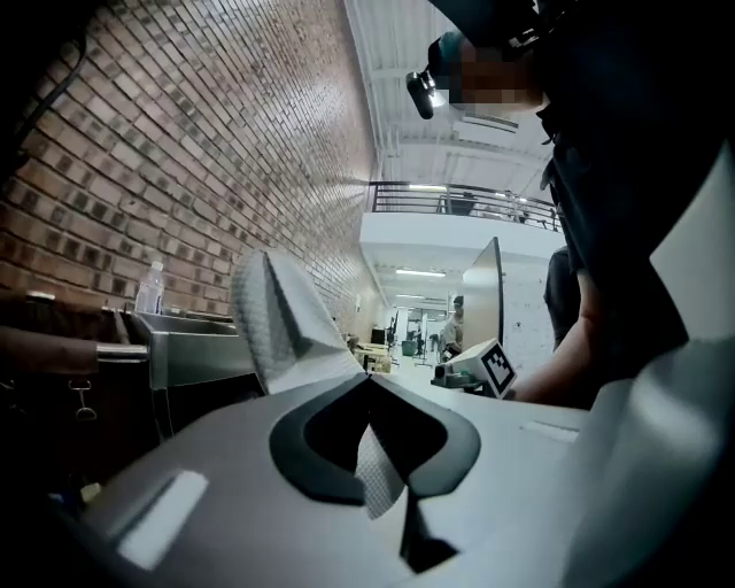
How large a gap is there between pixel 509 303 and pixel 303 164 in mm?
3671

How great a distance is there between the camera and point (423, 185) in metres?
3.139

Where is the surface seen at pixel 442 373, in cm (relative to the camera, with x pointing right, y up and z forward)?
(10.9, -11.8, 22.4)

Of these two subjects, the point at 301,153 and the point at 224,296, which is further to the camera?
the point at 301,153

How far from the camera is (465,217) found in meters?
2.659

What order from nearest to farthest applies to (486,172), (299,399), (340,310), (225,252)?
(299,399)
(225,252)
(340,310)
(486,172)

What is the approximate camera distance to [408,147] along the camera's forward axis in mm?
3696

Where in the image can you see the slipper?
(286, 329)

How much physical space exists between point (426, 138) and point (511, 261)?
12.050 feet

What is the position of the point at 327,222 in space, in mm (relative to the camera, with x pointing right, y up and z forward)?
(-390, 703, 1655)

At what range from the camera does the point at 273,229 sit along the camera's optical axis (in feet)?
3.082

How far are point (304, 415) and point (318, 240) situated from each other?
1.604 m

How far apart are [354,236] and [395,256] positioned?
1134 mm

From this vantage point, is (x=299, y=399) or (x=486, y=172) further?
(x=486, y=172)

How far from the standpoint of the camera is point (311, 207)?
1328 millimetres

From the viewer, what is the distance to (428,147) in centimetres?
361.9

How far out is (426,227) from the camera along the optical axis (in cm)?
275.2

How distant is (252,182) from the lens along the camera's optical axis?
0.707 metres
